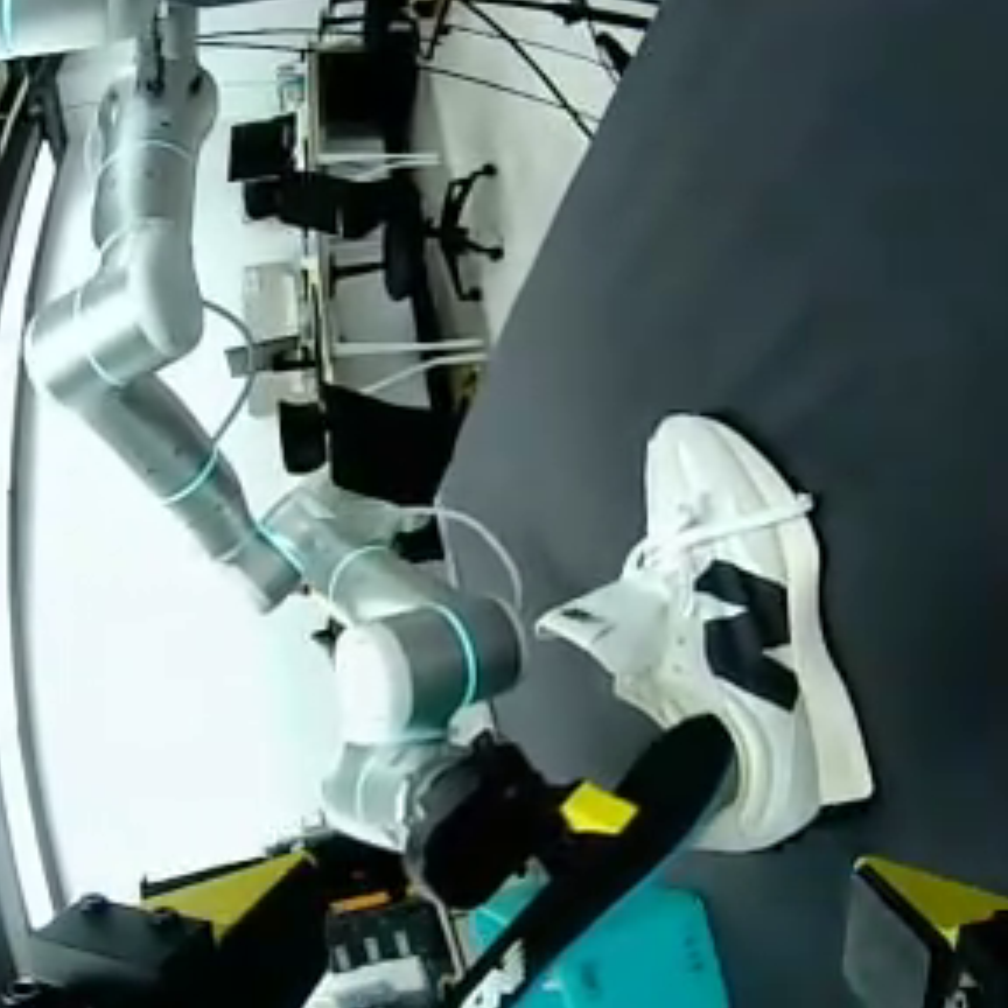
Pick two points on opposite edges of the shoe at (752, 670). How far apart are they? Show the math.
Physical span: about 21.0 cm
Edge pixels: (649, 532), (851, 801)
Apparent span = sqrt((851 - 649)^2 + (801 - 532)^2) = 336 px
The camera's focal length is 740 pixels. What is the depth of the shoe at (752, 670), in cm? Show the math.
Distance from the camera = focal length * physical span / apparent span = 740 * 21.0 / 336 = 46.2 cm
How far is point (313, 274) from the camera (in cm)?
343.0
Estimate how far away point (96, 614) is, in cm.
299.3
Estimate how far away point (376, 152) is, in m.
4.33
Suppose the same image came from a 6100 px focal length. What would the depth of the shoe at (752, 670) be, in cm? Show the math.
Distance from the camera = focal length * physical span / apparent span = 6100 * 21.0 / 336 = 381.2 cm
